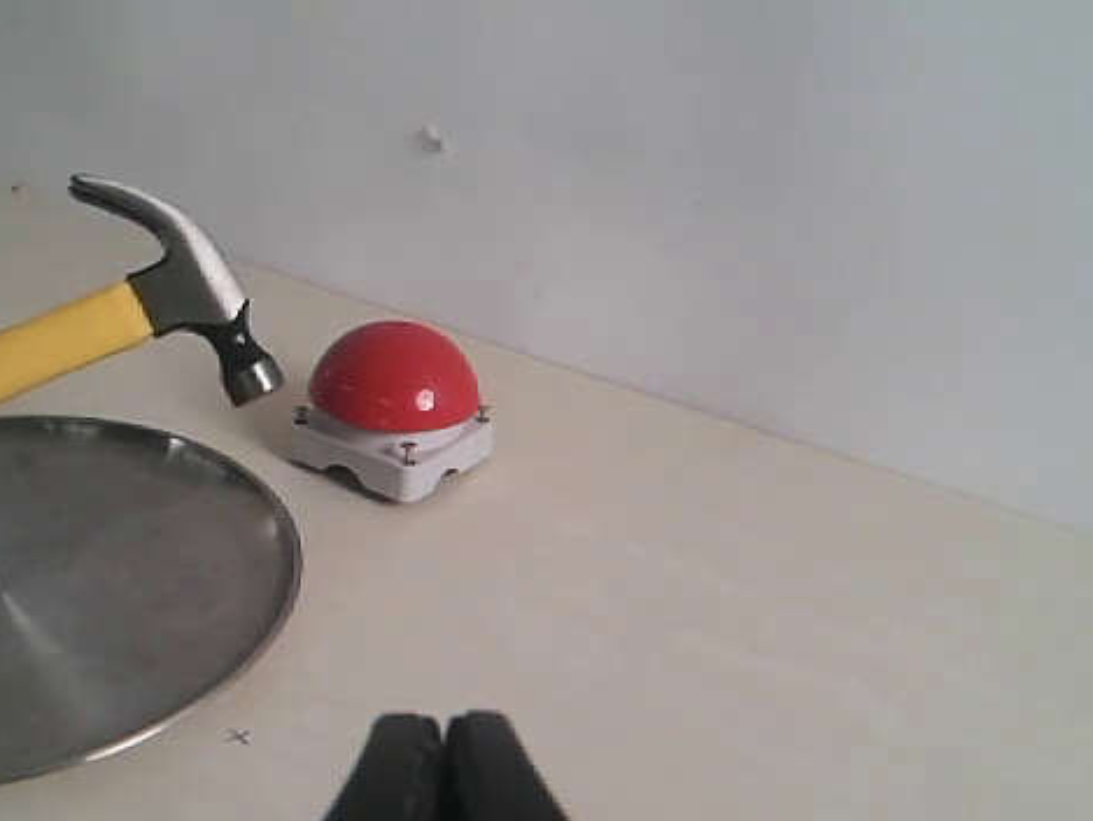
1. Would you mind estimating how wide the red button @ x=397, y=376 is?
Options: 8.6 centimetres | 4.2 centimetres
8.6 centimetres
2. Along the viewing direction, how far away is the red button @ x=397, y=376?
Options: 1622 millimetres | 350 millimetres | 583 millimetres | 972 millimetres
583 millimetres
